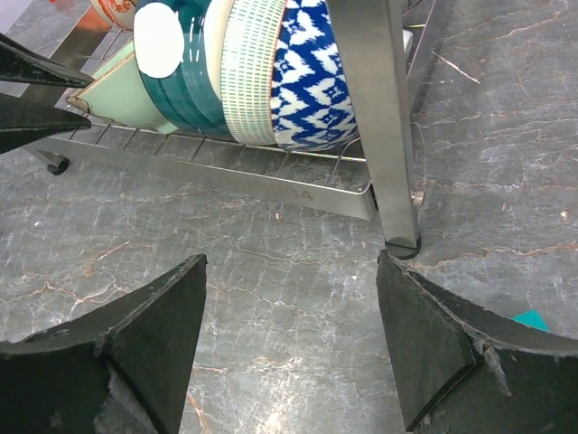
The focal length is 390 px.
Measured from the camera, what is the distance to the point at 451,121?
0.952ft

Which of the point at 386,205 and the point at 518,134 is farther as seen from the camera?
the point at 518,134

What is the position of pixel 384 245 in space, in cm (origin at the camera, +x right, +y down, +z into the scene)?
(6.5, 1.9, 26.3)

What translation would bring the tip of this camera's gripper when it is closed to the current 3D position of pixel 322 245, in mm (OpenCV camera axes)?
(23, 3, 130)

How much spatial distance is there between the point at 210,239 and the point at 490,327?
25.9cm

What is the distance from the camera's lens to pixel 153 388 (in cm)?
9.3

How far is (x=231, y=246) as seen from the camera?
1.003 ft

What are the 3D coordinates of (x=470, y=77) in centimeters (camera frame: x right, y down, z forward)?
(14.3, -10.9, 30.2)

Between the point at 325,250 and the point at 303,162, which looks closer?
the point at 325,250

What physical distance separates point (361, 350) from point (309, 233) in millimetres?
90

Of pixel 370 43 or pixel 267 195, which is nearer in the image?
pixel 370 43

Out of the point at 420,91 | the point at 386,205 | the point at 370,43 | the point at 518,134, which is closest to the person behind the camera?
the point at 370,43

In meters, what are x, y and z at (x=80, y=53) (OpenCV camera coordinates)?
(-0.224, -0.176, 0.421)

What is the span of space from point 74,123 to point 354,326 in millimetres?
238

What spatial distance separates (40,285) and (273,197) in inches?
9.35

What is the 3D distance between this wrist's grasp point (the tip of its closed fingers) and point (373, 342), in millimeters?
118

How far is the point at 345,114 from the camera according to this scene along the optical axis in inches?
8.09

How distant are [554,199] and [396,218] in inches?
4.20

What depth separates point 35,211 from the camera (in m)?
0.413

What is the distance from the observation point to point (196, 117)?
24.4cm

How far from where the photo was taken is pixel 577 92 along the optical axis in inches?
10.47

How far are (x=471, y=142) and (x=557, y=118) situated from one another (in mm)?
57

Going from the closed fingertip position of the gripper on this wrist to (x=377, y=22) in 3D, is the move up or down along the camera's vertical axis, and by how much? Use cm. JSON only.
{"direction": "up", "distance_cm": 7.5}

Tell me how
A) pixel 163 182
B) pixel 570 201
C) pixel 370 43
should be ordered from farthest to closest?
pixel 163 182
pixel 570 201
pixel 370 43

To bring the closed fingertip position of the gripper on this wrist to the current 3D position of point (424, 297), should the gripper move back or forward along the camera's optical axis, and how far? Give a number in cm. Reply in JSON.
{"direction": "back", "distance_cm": 5.2}

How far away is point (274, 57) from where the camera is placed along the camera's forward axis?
191 mm

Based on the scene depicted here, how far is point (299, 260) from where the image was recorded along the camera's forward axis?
0.280 metres
